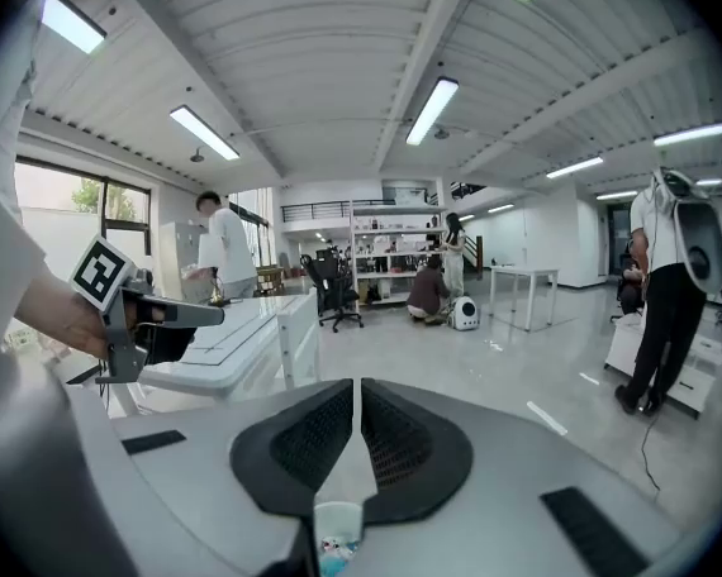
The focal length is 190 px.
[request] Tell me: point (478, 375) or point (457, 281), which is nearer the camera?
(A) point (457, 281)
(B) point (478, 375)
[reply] (B) point (478, 375)
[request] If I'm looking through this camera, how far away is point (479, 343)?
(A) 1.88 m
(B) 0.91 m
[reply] (A) 1.88 m
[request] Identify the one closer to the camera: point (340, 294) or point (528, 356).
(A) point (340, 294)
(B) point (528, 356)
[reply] (B) point (528, 356)
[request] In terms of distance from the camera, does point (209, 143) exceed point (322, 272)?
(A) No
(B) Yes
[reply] (A) No
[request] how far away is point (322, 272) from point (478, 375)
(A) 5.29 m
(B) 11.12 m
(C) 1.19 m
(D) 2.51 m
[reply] (D) 2.51 m
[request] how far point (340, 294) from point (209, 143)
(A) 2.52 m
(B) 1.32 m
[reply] (A) 2.52 m
